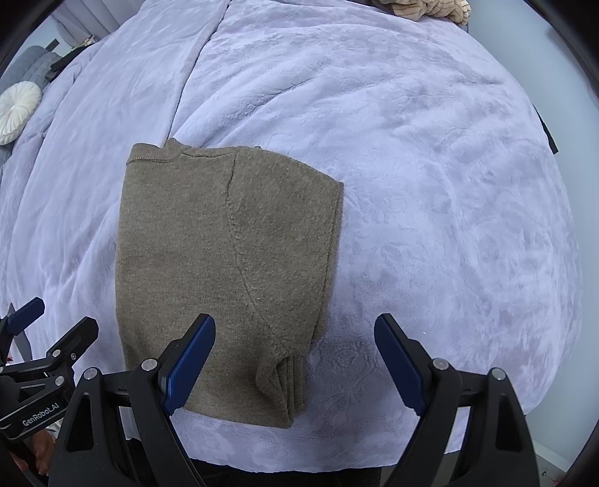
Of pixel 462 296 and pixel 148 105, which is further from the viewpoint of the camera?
pixel 148 105

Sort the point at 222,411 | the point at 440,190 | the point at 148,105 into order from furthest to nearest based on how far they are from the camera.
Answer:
1. the point at 148,105
2. the point at 440,190
3. the point at 222,411

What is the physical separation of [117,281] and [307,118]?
0.263 metres

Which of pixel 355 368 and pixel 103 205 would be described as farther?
pixel 103 205

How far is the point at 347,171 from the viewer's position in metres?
0.219

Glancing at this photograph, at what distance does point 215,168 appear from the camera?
7.60 inches

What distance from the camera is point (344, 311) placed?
0.202 meters

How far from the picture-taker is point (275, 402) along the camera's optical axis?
0.164m

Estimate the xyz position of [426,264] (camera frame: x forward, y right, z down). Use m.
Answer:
(0.201, 0.131, 0.007)

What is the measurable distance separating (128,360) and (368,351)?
0.788ft

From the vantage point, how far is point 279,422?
164 mm

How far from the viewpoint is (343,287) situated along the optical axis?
0.205 m

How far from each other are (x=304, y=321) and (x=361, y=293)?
63mm

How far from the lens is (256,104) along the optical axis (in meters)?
0.234

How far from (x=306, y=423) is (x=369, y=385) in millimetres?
71

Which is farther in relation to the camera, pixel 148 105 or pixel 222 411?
pixel 148 105

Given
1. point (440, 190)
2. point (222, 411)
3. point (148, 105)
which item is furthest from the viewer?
point (148, 105)

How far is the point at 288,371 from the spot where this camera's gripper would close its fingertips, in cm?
6.7

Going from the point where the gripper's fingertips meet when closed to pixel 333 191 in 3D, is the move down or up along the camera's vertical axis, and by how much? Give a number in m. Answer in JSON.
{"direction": "up", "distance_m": 0.093}

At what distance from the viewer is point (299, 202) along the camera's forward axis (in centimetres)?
18.5

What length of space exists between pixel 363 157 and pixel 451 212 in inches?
4.45

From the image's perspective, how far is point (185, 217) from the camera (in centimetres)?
19.3

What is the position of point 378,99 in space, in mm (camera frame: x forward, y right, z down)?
(220, 103, -191)

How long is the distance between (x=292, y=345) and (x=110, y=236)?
26.1cm

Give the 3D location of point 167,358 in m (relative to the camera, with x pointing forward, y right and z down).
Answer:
(0.078, -0.052, 0.042)

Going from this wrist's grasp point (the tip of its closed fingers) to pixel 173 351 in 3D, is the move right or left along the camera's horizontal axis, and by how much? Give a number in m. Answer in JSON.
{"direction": "left", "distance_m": 0.052}

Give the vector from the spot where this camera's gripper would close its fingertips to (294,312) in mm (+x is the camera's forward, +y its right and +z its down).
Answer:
(44, 0, 6)
